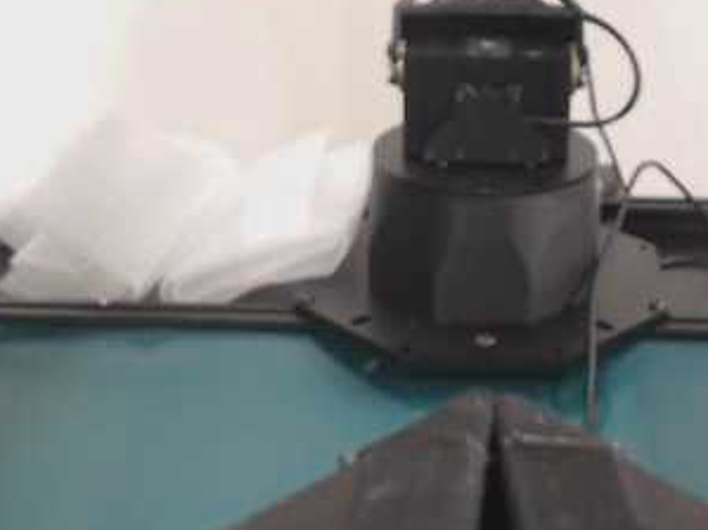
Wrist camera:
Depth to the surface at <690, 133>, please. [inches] 46.8 inches
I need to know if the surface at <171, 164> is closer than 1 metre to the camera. yes
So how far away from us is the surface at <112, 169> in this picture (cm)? 81.9 centimetres
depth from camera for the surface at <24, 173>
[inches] 32.4 inches
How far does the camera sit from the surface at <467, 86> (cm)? 67.8 centimetres
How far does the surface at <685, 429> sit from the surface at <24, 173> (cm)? 37.7 centimetres
